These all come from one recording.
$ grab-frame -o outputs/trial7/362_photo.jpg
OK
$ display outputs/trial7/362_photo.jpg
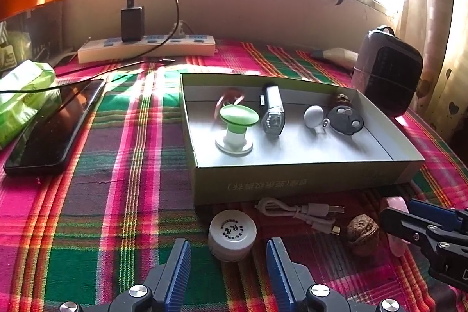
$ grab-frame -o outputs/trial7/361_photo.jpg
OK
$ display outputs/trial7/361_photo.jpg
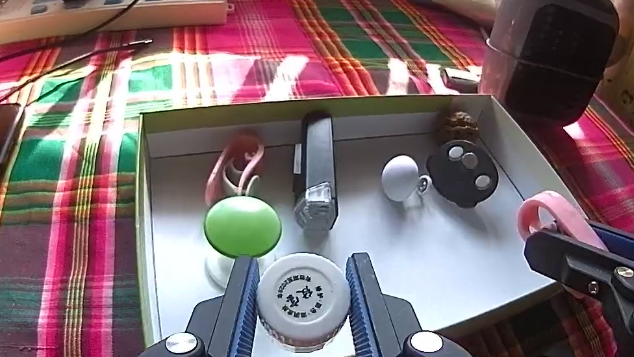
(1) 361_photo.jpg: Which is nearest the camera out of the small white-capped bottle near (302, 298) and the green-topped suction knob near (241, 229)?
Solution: small white-capped bottle
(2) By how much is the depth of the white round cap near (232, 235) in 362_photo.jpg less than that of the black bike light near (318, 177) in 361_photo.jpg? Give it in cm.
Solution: 7.0
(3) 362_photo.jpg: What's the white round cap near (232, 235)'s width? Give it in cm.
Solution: 2.7
